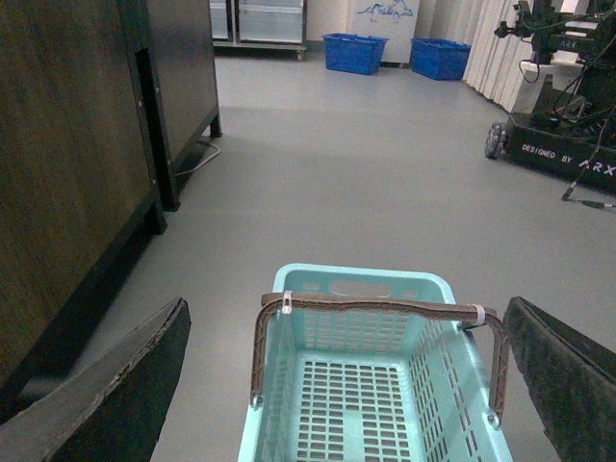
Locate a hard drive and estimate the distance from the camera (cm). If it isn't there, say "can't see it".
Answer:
can't see it
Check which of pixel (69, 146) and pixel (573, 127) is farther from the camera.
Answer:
From the camera's viewpoint, the farther of pixel (69, 146) and pixel (573, 127) is pixel (573, 127).
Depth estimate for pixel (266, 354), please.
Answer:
From the lens, pixel (266, 354) is about 45.8 cm away.
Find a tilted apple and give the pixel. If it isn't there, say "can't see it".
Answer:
can't see it
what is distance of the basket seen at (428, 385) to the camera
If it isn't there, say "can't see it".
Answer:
In camera coordinates, the basket seen at (428, 385) has a depth of 62.0 cm.
